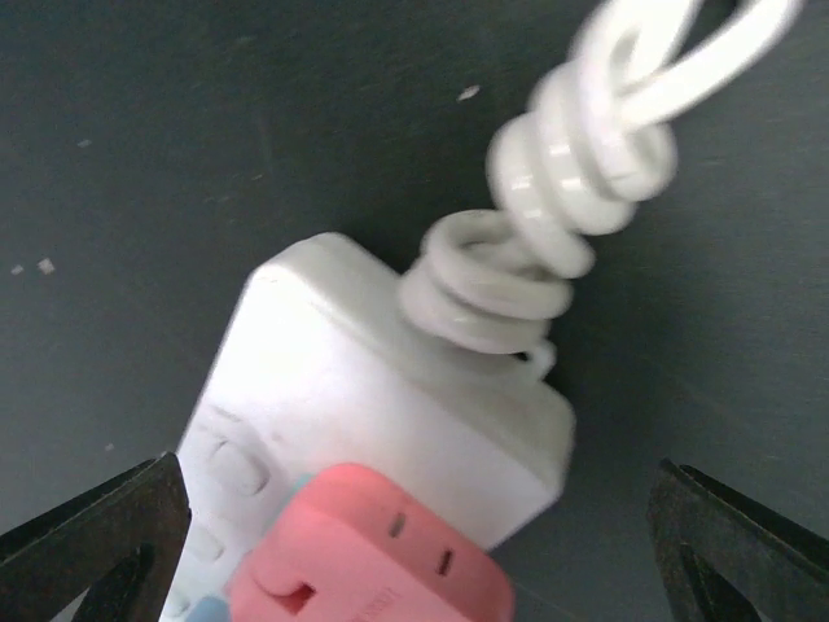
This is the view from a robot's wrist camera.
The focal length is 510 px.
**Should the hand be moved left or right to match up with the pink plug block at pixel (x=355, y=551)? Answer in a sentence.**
Aligning the TCP with the pink plug block at pixel (x=355, y=551) requires a shift to the left.

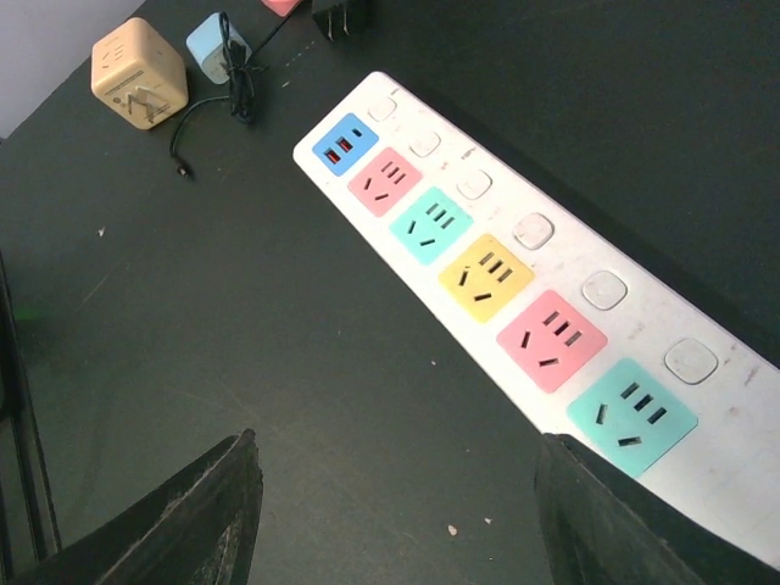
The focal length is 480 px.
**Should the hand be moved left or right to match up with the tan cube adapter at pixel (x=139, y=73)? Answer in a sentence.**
Aligning the TCP with the tan cube adapter at pixel (x=139, y=73) requires a shift to the left.

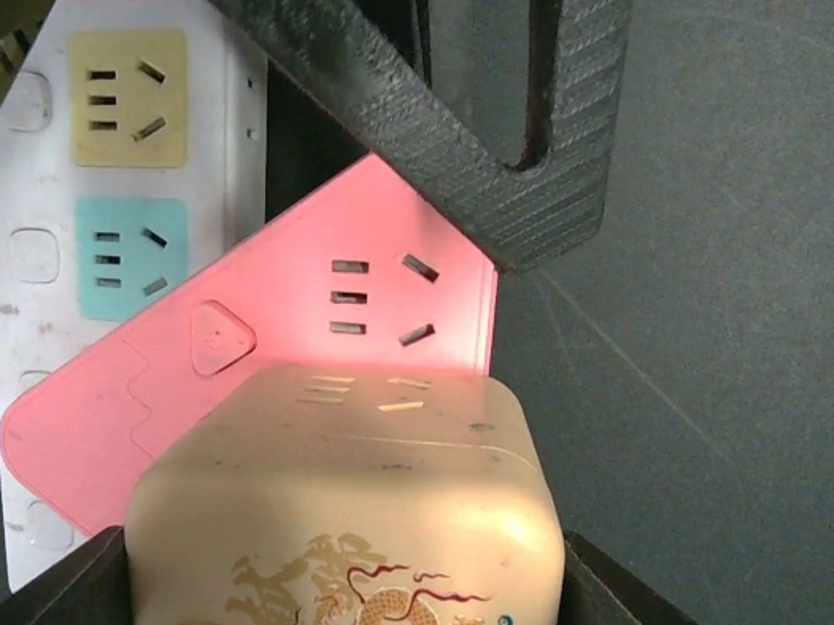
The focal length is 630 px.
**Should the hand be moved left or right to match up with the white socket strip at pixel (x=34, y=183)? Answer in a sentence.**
Aligning the TCP with the white socket strip at pixel (x=34, y=183) requires a shift to the left.

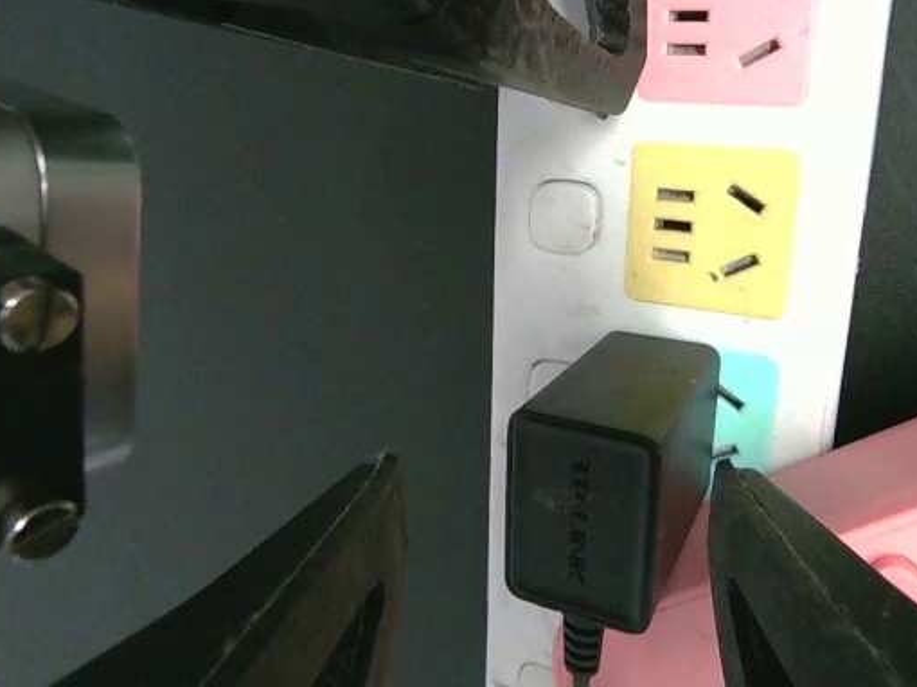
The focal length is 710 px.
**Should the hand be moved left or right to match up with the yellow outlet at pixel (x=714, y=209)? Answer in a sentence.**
Aligning the TCP with the yellow outlet at pixel (x=714, y=209) requires a shift to the right.

